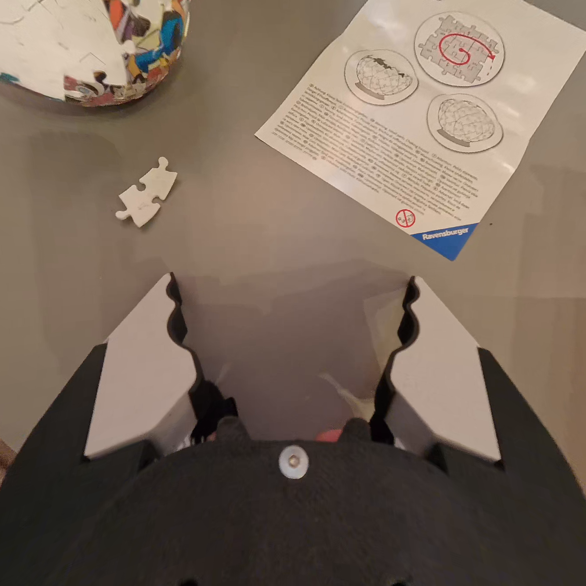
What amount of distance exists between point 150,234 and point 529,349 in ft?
0.76

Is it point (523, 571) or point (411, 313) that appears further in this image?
point (411, 313)

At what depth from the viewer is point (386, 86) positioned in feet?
0.56

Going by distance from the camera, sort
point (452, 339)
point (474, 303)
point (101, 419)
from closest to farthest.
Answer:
point (101, 419), point (452, 339), point (474, 303)

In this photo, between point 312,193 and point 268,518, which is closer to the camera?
point 268,518

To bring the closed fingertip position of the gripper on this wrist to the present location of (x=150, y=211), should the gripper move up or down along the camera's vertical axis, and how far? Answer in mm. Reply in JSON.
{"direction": "up", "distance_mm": 36}

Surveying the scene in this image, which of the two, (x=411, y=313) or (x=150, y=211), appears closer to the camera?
(x=411, y=313)

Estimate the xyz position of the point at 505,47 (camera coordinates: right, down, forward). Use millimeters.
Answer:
(153, -177, 177)

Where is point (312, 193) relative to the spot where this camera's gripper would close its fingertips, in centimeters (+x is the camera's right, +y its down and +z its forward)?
(1.2, -4.9, 0.3)

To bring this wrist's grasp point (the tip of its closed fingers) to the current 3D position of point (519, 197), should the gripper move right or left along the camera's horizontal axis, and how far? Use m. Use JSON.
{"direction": "right", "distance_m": 0.143}

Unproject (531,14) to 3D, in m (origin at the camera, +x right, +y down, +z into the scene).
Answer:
(0.177, -0.206, 0.182)

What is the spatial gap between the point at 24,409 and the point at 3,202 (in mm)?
125

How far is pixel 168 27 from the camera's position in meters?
0.13

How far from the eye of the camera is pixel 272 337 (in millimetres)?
139

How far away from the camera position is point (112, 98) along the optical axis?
0.14 metres

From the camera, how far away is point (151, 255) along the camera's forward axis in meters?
0.15

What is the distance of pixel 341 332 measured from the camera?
0.14 m

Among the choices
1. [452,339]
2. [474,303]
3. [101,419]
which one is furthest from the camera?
[474,303]

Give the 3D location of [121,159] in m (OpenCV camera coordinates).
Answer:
(-0.111, -0.086, 0.159)

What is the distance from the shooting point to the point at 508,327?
0.462 feet

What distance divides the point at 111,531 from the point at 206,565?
1.7cm

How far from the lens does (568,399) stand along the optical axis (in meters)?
0.13

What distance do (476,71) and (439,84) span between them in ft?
0.10

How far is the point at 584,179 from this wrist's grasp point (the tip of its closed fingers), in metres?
0.20

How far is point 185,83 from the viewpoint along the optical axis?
0.557 ft

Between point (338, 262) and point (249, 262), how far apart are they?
0.176 ft
